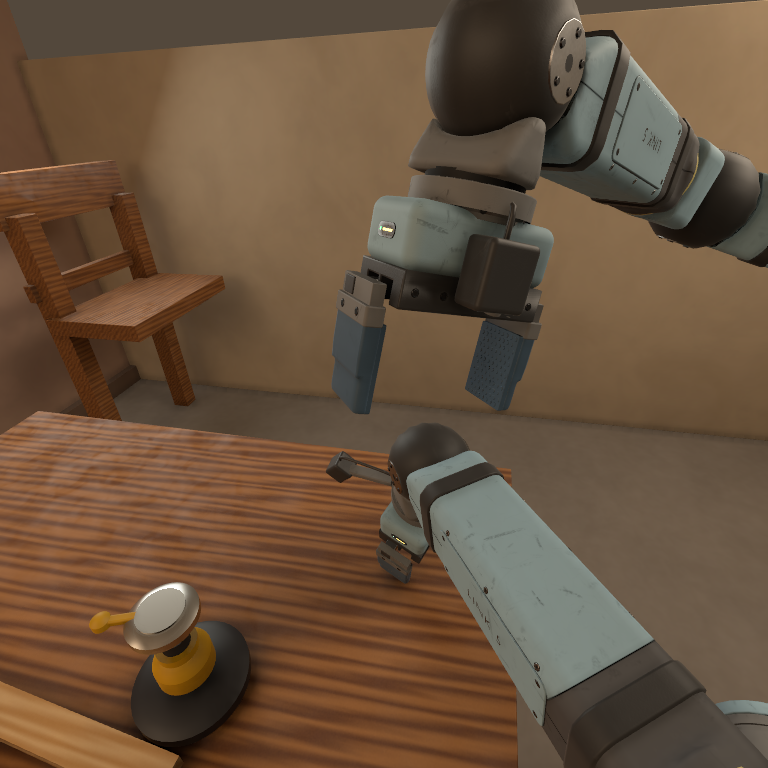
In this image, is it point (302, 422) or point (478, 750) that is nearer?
point (478, 750)

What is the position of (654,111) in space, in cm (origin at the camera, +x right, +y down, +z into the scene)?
(17.9, -18.0, 29.3)

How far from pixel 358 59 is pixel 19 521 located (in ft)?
5.463

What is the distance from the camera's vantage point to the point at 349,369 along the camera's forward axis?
0.243 metres

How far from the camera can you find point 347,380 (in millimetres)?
250

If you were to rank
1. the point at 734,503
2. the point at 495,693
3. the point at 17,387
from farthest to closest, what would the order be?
the point at 17,387, the point at 734,503, the point at 495,693

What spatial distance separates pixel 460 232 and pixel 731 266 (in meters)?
1.883

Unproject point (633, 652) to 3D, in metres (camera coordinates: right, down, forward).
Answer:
(0.127, 0.137, 0.226)

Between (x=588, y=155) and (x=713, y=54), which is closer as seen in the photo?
(x=588, y=155)

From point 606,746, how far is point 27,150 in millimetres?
2597

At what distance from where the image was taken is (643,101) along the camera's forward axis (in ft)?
0.907

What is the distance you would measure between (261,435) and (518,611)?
1.931 metres

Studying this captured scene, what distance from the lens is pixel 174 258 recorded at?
2111 millimetres

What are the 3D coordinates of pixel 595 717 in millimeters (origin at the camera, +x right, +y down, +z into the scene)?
(97, 154, 204)

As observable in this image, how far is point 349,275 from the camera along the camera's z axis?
0.796 feet

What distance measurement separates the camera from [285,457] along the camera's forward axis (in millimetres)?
725

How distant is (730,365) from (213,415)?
230.5cm

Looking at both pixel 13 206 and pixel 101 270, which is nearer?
pixel 13 206

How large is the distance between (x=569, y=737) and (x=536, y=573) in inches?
3.10

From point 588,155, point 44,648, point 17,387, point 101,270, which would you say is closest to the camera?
point 588,155

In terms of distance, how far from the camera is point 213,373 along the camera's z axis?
7.952 ft

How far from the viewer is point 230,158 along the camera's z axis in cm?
181.4

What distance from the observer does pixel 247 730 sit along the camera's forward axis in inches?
15.77
